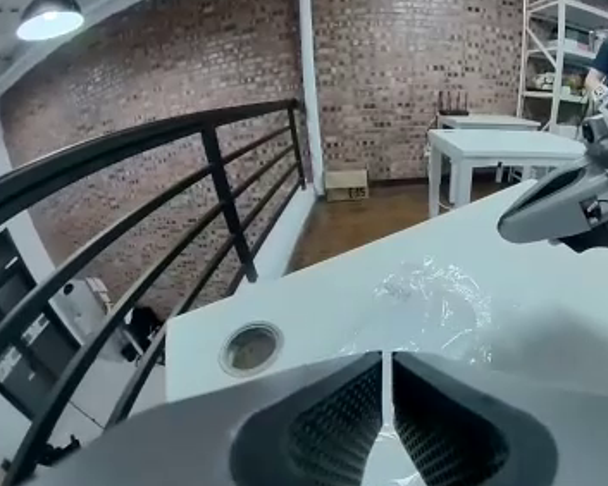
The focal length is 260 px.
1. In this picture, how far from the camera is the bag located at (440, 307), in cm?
I'd say 24.9 centimetres.
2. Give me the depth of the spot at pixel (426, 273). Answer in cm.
It's roughly 30.0 centimetres from the lens.
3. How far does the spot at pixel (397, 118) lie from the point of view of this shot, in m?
I'd say 2.232 metres.
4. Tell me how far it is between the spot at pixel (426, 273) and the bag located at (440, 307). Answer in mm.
It's about 61 millimetres.
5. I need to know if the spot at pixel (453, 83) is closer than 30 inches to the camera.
no
